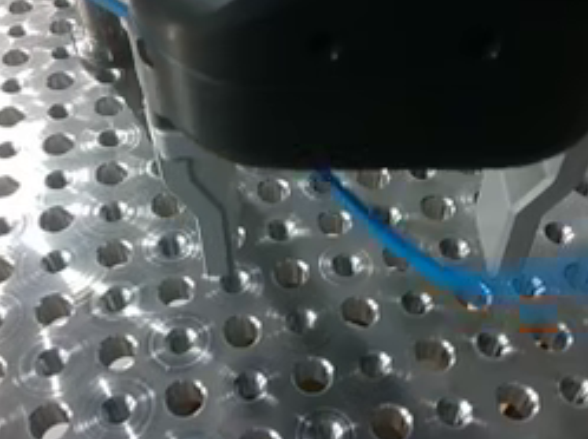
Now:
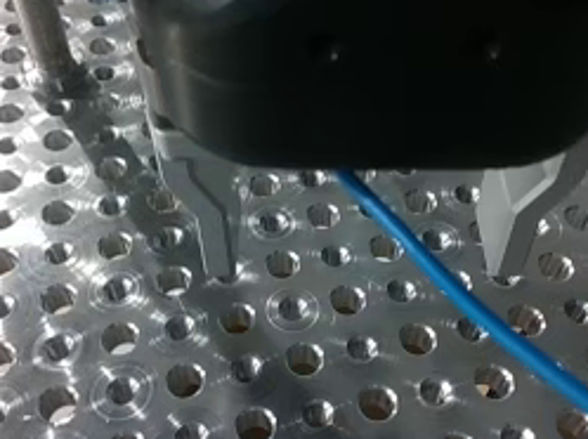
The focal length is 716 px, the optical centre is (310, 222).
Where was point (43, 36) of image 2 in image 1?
[95, 4]
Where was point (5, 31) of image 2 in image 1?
[53, 5]
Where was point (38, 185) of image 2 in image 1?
[91, 148]
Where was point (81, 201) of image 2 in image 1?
[133, 163]
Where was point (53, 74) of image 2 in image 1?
[103, 43]
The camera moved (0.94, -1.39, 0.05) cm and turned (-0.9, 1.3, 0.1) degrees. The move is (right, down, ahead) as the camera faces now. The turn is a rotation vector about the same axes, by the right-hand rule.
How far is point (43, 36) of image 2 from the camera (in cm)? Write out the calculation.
Match in image 1: (95, 4)
Lens distortion: small
Without the rotation = (95, 4) rotated by (0.9, -1.3, -0.1) degrees = (76, -10)
Disparity in y = -10 − 36 = -46 px
Pixels from centre = -10 − 222 = -232 px
Depth = (focal length × move down − pixels from centre × move ahead) ÷ disparity = (716 × (-1.39) − (-232) × 0.05) ÷ (-46) = (-995.24 − (-11.6)) ÷ (-46) = -983.64 ÷ (-46) = 21.4 cm
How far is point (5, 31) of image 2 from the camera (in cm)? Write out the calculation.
Match in image 1: (53, 5)
Lens distortion: small
Without the rotation = (53, 5) rotated by (0.9, -1.3, -0.1) degrees = (33, -9)
Disparity in y = -9 − 31 = -40 px
Pixels from centre = -9 − 222 = -231 px
Depth = (focal length × move down − pixels from centre × move ahead) ÷ disparity = (716 × (-1.39) − (-231) × 0.05) ÷ (-40) = (-995.24 − (-11.55)) ÷ (-40) = -983.69 ÷ (-40) = 24.6 cm
